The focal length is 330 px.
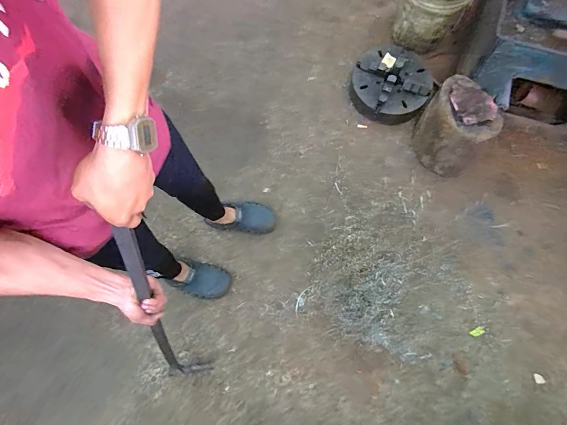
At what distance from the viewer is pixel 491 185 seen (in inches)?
52.32

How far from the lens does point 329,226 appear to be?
1269mm

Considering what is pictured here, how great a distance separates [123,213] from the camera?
368 millimetres

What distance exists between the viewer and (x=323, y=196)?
4.405ft

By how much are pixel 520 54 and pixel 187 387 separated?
1634 millimetres

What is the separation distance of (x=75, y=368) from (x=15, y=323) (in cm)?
27.3

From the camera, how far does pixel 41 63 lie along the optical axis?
323 mm

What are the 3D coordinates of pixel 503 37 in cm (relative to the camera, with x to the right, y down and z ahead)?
(74.8, -59.2, 109.8)

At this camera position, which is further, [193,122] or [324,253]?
[193,122]

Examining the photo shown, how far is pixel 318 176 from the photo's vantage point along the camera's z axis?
1.384 m

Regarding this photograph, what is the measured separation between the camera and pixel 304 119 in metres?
1.456

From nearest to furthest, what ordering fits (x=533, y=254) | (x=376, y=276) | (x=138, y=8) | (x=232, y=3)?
(x=138, y=8) < (x=376, y=276) < (x=533, y=254) < (x=232, y=3)

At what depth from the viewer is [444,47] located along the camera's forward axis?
4.698 feet

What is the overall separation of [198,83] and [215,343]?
1104 millimetres

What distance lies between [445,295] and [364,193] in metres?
0.490

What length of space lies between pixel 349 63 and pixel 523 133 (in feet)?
2.623

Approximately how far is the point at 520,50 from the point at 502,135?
400 millimetres

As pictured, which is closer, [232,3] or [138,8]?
[138,8]

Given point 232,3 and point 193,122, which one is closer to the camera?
point 193,122

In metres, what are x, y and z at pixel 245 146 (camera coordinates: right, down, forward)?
(-0.161, -0.286, 1.430)

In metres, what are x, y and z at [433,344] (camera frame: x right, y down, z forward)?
(0.553, 0.488, 1.202)

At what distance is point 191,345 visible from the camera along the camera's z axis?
1.236 metres

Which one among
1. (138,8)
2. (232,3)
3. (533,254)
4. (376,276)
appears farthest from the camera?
(232,3)
